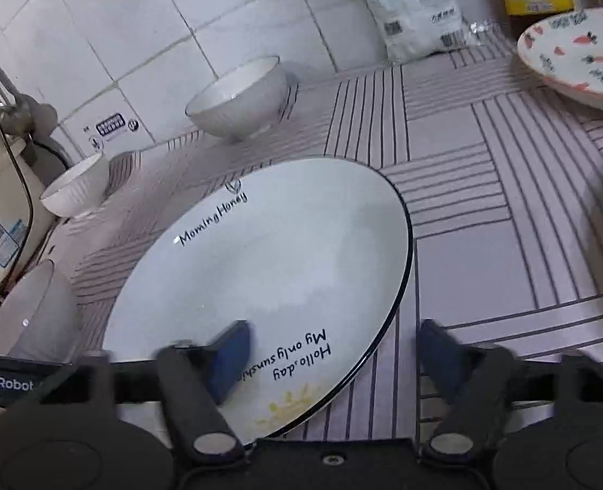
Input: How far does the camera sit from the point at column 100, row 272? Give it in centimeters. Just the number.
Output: 37.2
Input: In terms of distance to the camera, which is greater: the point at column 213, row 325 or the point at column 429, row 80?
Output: point at column 429, row 80
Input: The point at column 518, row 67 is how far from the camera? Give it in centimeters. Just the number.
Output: 29.3
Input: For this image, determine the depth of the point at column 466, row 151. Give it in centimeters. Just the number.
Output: 24.5
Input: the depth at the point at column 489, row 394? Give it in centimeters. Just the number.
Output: 6.9
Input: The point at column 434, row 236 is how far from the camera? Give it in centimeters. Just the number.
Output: 20.5
